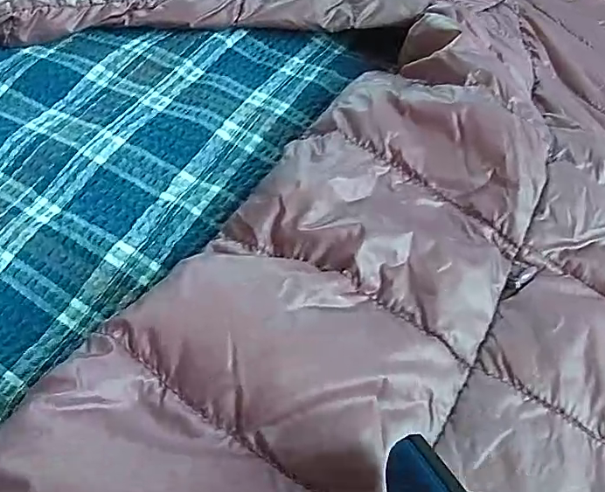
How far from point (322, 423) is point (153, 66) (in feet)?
0.517

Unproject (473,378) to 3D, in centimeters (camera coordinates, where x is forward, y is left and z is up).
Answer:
(14.0, -4.8, -3.4)

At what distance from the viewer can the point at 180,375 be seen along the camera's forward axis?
4.58 inches

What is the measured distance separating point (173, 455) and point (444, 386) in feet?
0.237

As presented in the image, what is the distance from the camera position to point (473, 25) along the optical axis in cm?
23.5

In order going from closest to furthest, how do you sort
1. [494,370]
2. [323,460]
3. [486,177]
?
[323,460]
[494,370]
[486,177]

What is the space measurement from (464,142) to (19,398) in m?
0.162

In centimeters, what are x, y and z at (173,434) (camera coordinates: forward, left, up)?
(10.7, 2.6, -4.0)

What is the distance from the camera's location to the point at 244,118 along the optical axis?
0.200 m

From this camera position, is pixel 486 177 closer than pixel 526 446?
No

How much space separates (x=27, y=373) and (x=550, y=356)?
0.149m

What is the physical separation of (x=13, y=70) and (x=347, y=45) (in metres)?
0.152

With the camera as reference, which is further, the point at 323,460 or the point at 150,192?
the point at 150,192

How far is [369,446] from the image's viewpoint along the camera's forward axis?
12.0cm

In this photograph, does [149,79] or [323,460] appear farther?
[149,79]

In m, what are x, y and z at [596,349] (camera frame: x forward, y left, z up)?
(0.153, -0.097, -0.029)

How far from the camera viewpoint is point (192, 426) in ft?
0.361

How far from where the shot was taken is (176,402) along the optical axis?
0.368 ft

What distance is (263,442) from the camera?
0.114 metres

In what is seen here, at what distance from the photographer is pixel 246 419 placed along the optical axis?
0.115 metres

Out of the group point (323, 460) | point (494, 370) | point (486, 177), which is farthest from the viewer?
point (486, 177)

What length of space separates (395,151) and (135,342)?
0.107 meters

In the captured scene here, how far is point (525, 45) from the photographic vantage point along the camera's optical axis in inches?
10.73
